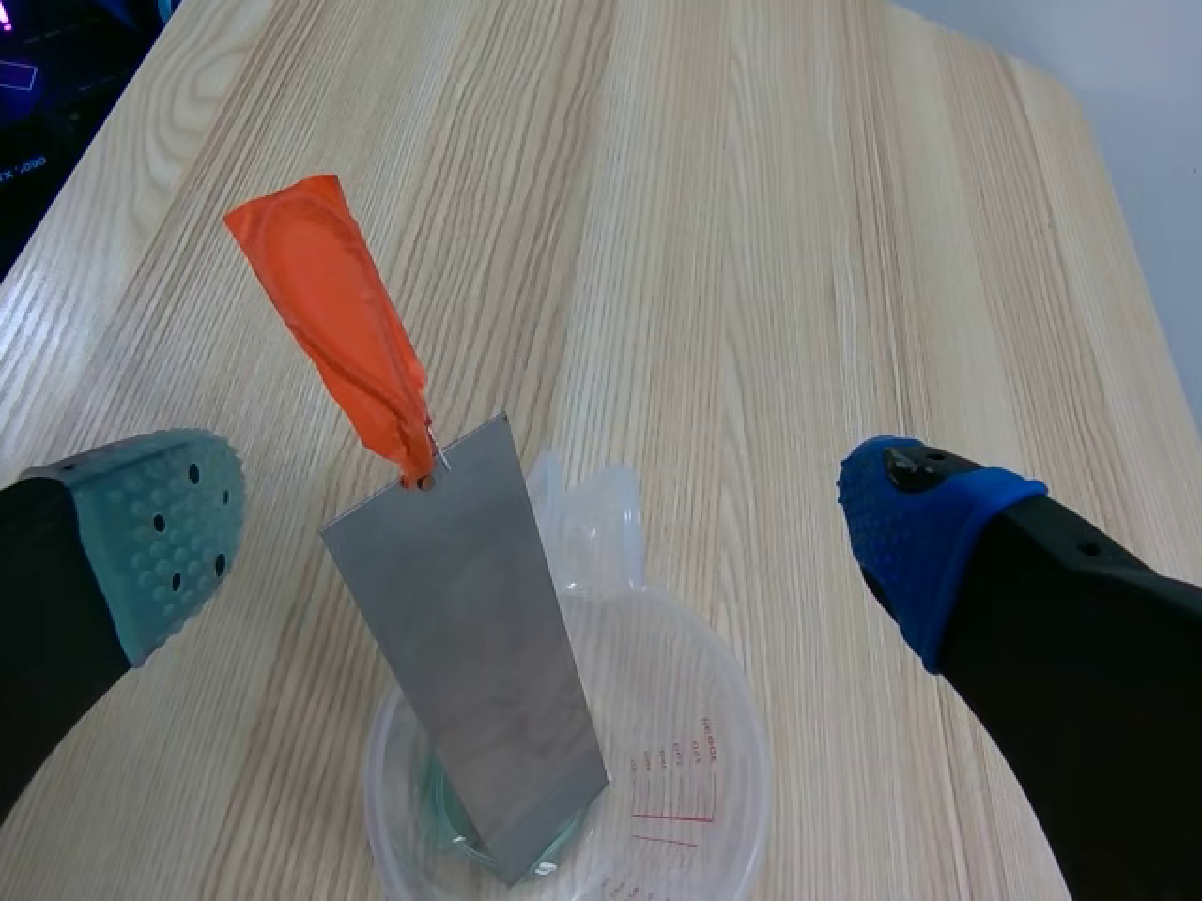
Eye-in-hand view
> Tell me the distance from the viewpoint to the orange tag. Answer in inches. Format: JSON
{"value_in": 4.6}
> Measure longest side of the orange tag. Answer in inches. Format: JSON
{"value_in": 2.1}
> width of the orange tag (inches)? Format: JSON
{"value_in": 0.6}
